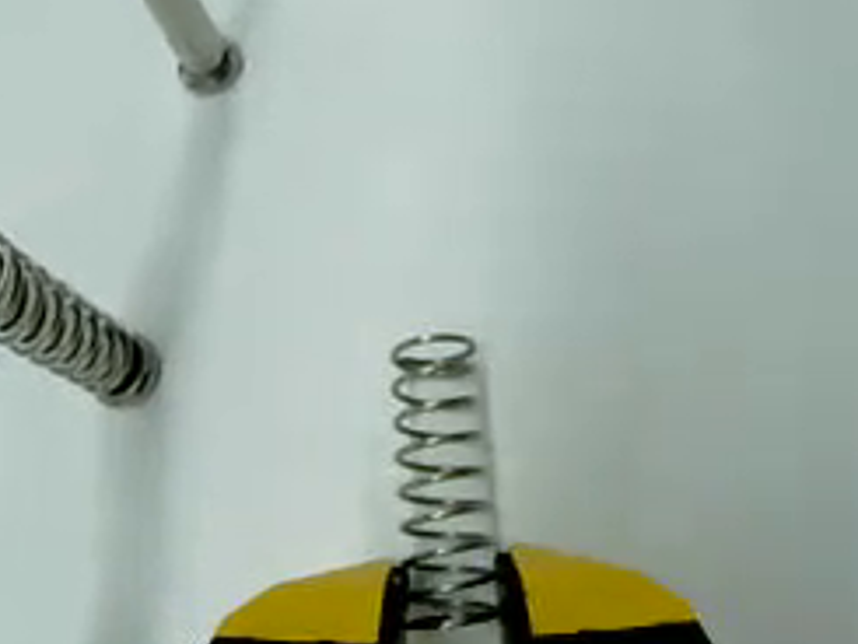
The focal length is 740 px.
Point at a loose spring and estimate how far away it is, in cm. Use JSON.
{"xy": [439, 463], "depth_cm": 13.4}
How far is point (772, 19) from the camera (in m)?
0.17
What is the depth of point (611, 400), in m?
0.14
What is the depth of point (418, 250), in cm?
15.5
